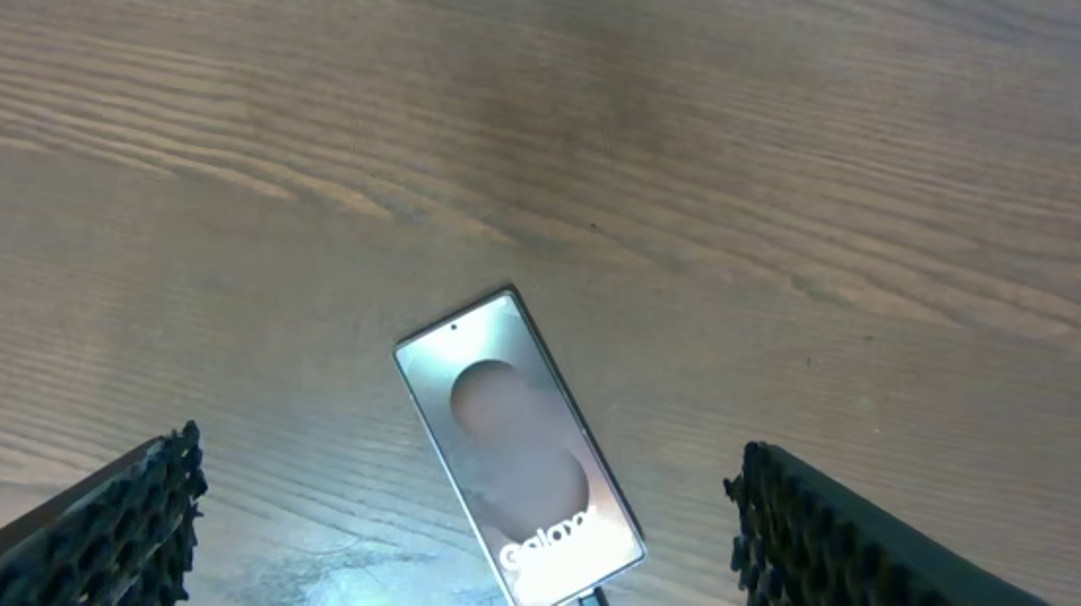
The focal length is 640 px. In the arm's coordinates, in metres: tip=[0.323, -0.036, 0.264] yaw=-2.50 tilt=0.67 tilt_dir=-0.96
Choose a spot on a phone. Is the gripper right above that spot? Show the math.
Phone: pixel (552, 520)
Where the gripper would land: (467, 414)
Gap right in the image ≈ 0.048 m
Gap up in the image ≈ -0.058 m
Image right, in the arm's axes = (cos(yaw), sin(yaw)) = (cos(-2.50), sin(-2.50)) = (-0.801, -0.598)
Image up, in the arm's axes = (-sin(yaw), cos(yaw)) = (0.598, -0.801)
Move = gap right × image right + gap up × image up = 0.048 × (-0.801, -0.598) + (-0.058) × (0.598, -0.801) = (-0.073, 0.018) m
Goal = tip + move = (0.323, -0.036) + (-0.073, 0.018) = (0.250, -0.018) m
Length of the move = √((-0.073)² + 0.018²) = 0.075 m
Lined up (within 0.02 m)? 0.075 ≥ 0.02, so no
